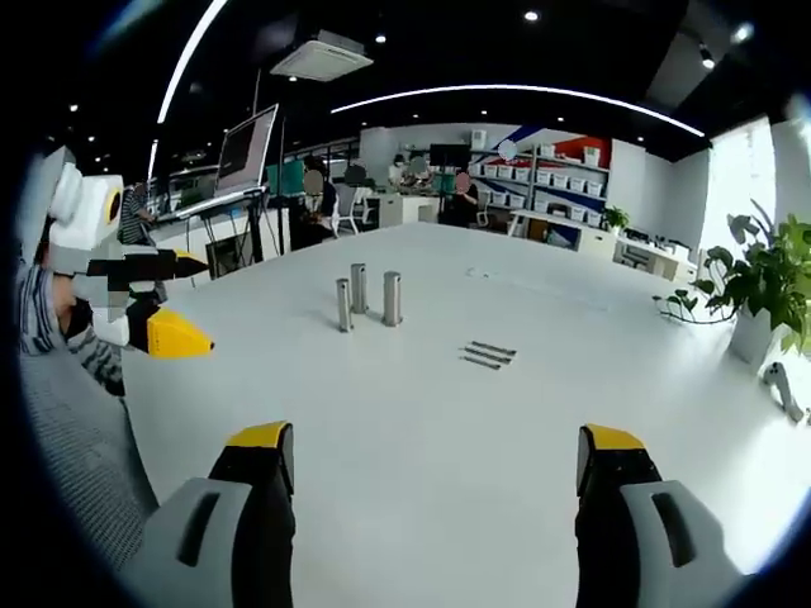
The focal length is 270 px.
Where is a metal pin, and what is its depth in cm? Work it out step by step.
Pixel: (393, 317)
Opposite edges: (392, 271), (392, 326)
Span in pixels = 326 - 271 = 55 px
Physical span ~ 6.7 cm
Depth = focal length * physical span / span in pixels = 270 * 6.7 / 55 = 32.9 cm
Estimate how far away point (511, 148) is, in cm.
458.9
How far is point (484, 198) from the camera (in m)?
4.508
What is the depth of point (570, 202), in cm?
422.6
